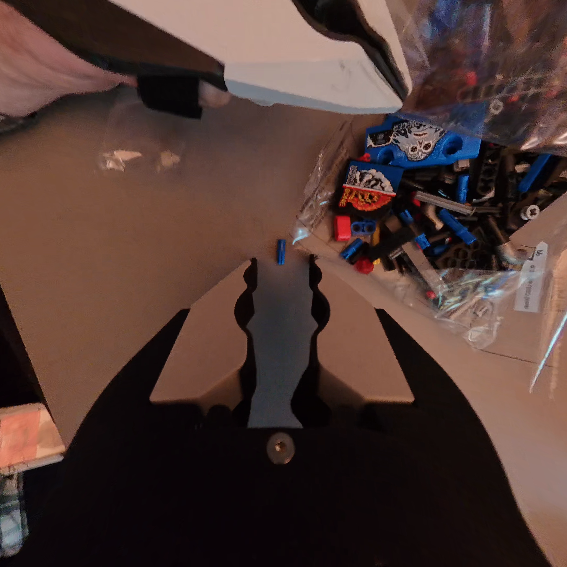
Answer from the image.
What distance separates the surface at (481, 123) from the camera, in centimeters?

9.5 cm or so.

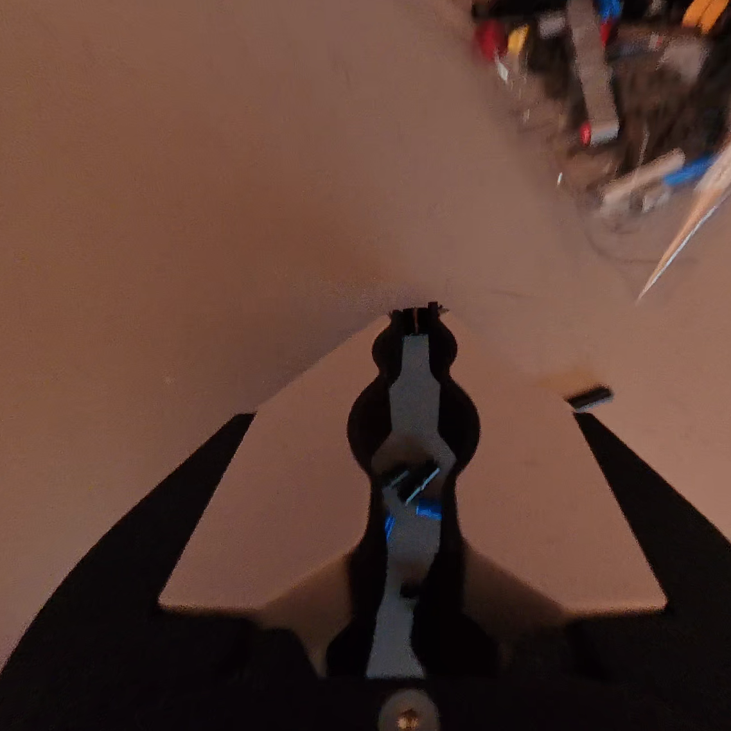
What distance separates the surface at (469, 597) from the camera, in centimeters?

7.3 cm or so.

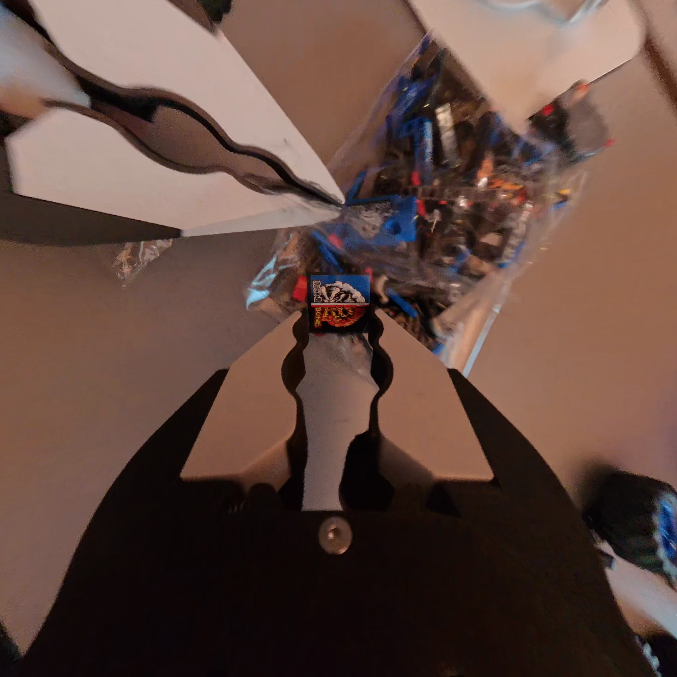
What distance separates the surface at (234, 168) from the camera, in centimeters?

18.7 cm or so.

